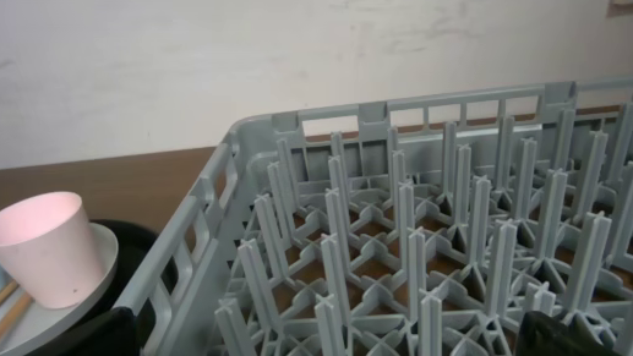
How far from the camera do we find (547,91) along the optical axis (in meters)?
0.391

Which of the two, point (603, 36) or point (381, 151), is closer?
point (381, 151)

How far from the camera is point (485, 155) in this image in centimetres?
41.1

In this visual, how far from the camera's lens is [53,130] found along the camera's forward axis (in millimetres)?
656

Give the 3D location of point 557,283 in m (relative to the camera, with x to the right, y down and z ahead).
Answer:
(0.173, 0.076, 0.278)

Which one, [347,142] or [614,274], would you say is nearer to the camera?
[614,274]

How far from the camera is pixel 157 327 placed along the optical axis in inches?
9.49

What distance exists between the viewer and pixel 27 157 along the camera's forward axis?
2.245 ft

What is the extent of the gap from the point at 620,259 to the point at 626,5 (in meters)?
0.396

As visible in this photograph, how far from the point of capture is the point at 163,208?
500mm

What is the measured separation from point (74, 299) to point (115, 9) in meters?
0.409

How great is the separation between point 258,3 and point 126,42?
0.204 m

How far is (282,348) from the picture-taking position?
0.275m

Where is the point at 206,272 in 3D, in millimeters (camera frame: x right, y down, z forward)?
(-83, 71, 300)

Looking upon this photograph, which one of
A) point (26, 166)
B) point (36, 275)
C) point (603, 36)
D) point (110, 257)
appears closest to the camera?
point (36, 275)

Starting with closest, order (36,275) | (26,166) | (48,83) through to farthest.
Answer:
(36,275), (48,83), (26,166)

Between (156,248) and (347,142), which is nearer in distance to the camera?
(156,248)

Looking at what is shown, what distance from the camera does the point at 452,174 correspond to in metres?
0.396

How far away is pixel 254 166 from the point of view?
17.31 inches

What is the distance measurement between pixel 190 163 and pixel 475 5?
0.459 meters

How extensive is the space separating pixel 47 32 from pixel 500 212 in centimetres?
64.9

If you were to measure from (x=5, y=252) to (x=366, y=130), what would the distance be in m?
0.334

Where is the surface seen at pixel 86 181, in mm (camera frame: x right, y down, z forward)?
(-348, 6, 606)
